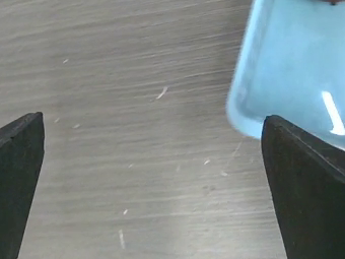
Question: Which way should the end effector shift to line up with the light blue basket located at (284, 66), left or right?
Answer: right

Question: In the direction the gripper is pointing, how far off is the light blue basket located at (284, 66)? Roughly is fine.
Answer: 141 millimeters

